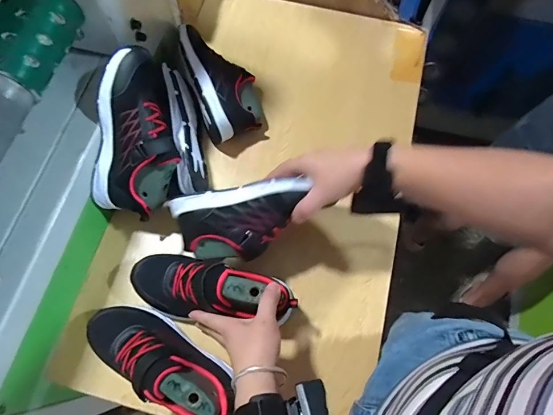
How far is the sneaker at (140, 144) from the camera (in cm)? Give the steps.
Edges: (142, 47), (132, 211)
Physical size across the view ~ 24.9 cm
Size in the image = sqrt((142 - 132)**2 + (211 - 47)**2) = 164 px
Focal length ~ 370 px
Distance from the camera = focal length * physical size / size in the image = 370 * 24.9 / 164 = 56.2 cm
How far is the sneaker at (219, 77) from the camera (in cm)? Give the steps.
Edges: (187, 24), (230, 139)
Physical size across the view ~ 22.1 cm
Size in the image = sqrt((230 - 187)**2 + (139 - 24)**2) = 123 px
Distance from the camera = focal length * physical size / size in the image = 370 * 22.1 / 123 = 66.5 cm
